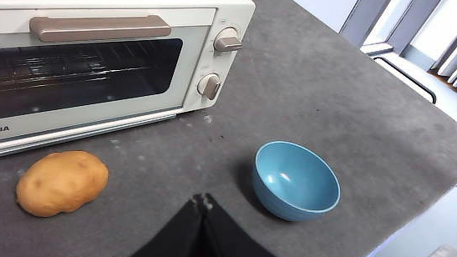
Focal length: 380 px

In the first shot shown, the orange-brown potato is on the left.
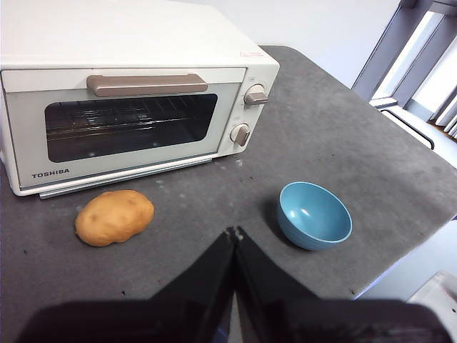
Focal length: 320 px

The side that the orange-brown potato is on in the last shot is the left.
